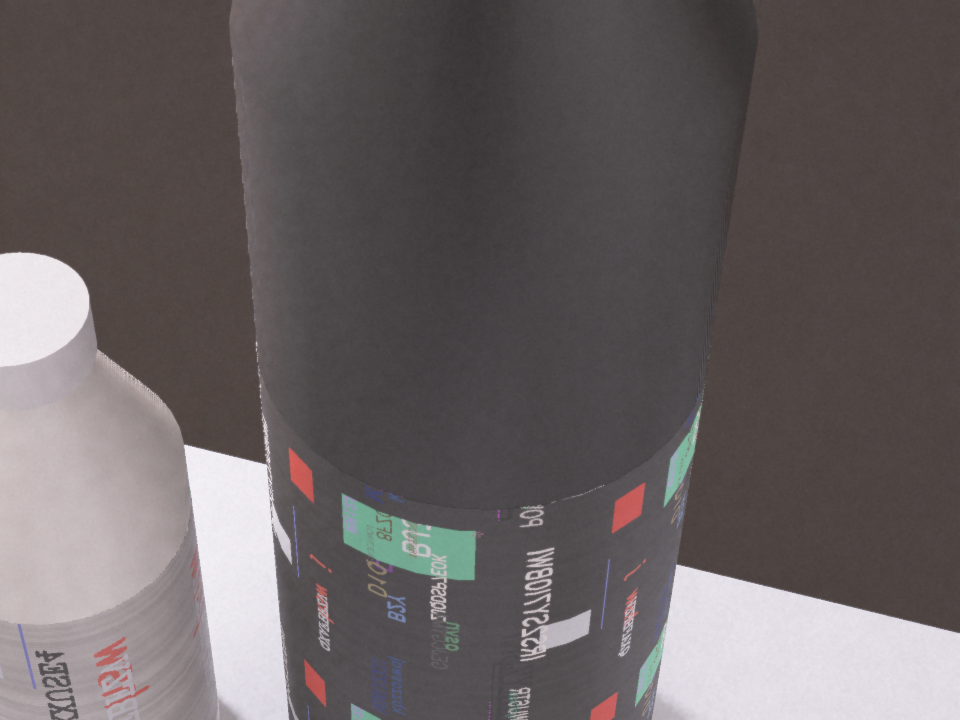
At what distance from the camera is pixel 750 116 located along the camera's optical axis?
35.66 inches

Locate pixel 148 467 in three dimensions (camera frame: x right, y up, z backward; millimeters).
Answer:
(-68, -22, -425)

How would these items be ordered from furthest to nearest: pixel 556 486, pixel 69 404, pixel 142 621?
pixel 142 621 > pixel 69 404 > pixel 556 486

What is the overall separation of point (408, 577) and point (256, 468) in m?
0.190

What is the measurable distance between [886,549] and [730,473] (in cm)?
9.3

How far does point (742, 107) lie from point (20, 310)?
0.148m

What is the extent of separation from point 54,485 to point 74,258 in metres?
0.712

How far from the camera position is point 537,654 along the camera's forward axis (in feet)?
1.355

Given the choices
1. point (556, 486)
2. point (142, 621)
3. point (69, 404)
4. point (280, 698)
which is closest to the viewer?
point (556, 486)

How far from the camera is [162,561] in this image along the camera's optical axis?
17.18 inches

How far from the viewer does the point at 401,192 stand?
1.049ft

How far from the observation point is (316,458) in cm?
38.4

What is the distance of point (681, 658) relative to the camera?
54.0 centimetres

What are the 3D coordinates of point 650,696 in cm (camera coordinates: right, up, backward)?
(3.8, -7.6, -46.9)

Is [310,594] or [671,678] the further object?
[671,678]

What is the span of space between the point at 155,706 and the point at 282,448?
0.099 metres

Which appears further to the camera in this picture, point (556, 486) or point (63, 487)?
point (63, 487)

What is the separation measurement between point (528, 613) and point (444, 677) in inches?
1.07

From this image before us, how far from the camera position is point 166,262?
3.569ft

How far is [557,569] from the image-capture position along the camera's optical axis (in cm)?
39.3

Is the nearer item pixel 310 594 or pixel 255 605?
pixel 310 594

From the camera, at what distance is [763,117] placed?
90.4 centimetres

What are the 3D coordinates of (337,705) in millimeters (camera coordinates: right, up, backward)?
(-30, -74, -444)
